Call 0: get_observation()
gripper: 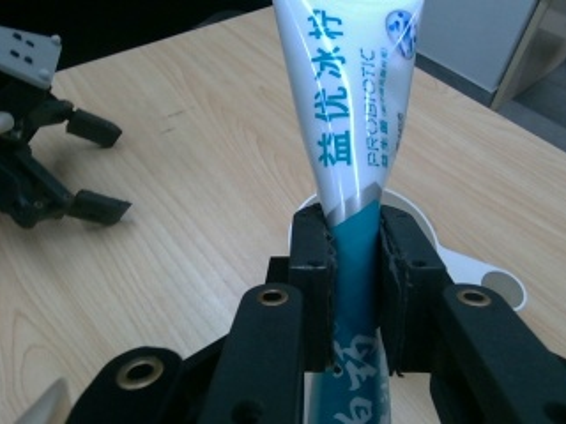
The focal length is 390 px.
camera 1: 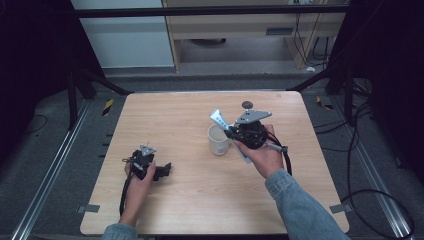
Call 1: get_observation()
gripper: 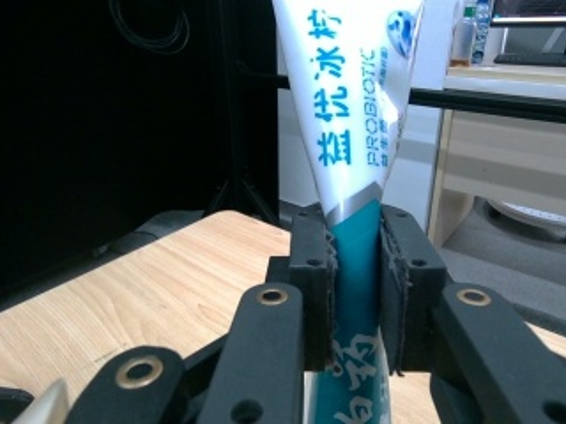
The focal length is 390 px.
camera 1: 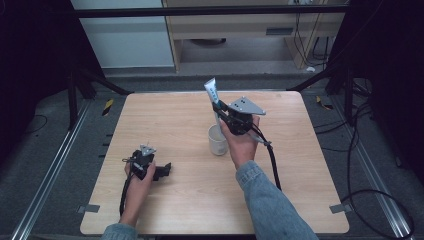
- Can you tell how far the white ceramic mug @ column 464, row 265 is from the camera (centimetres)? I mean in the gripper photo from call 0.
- ~17.6 cm.
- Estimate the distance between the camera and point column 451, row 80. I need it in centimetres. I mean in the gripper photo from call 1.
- ~112.9 cm.
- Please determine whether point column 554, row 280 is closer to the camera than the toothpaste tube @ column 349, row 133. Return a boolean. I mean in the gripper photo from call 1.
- False
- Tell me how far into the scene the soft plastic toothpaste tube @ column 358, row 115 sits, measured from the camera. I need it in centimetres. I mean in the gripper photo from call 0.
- ~8.8 cm.
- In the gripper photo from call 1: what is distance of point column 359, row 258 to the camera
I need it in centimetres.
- ~8.9 cm.
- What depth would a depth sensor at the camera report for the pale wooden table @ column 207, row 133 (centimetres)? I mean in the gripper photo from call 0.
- ~39.3 cm.
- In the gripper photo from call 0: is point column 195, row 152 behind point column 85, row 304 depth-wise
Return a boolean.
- True
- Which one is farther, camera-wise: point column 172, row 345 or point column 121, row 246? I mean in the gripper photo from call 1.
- Point column 121, row 246.
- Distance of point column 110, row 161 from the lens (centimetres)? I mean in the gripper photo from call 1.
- ~125.4 cm.
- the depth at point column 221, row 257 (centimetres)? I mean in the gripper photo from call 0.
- ~30.1 cm.
